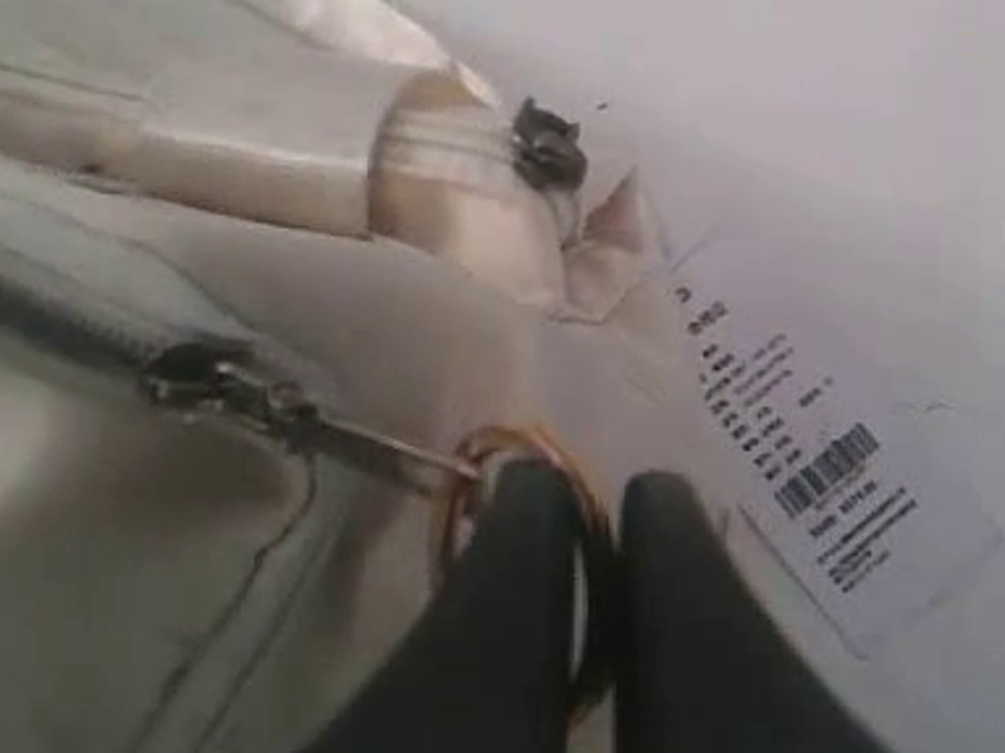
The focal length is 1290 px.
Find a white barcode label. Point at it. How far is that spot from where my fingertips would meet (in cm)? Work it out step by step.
Where the fingertips would meet: pixel (595, 569), depth ~ 12.0 cm
White barcode label: pixel (909, 539), depth ~ 33.7 cm
Forward = object depth - fingertip depth = 33.7 - 12.0 = 21.7 cm
Right of the fingertips ~ 8.0 cm
Down from the fingertips ~ 4.9 cm
Total distance = sqrt(forward**2 + right**2 + down**2) = sqrt(21.7**2 + 8.0**2 + 4.9**2) = 23.6 cm
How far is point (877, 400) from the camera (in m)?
0.346
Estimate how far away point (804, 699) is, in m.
0.081
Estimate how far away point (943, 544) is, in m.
0.337
